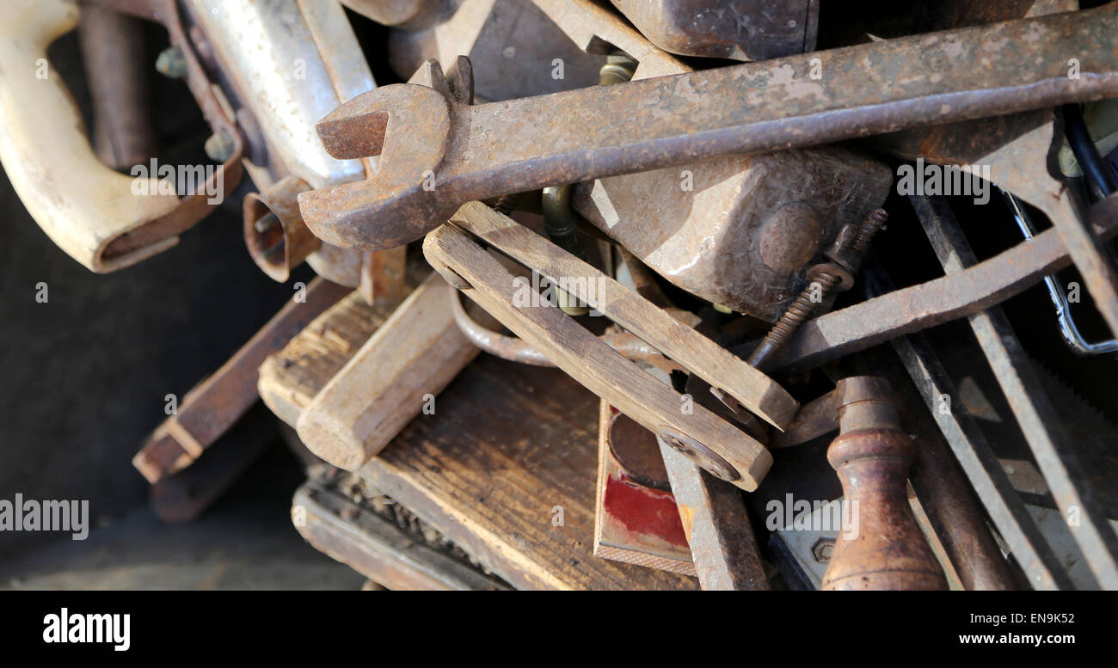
**Question:** Hey, how wide's the steel tool head seen at column 396, row 175?
Options: 118 mm | 82 mm | 57 mm
**Answer:** 57 mm

**Question:** Hey, how wide's the wooden plank seen at column 481, row 458?
Options: 151 mm | 77 mm
**Answer:** 77 mm

**Question:** I'm wondering how far the wooden tool handle seen at column 876, row 497 is from the wooden plank seen at column 481, row 458.
Options: 509 mm | 180 mm | 857 mm | 302 mm
**Answer:** 180 mm

**Question:** Which one is closer to the lens, the wooden plank seen at column 481, row 458 or the wooden tool handle seen at column 876, row 497, in this image?
Options: the wooden tool handle | the wooden plank
**Answer:** the wooden tool handle

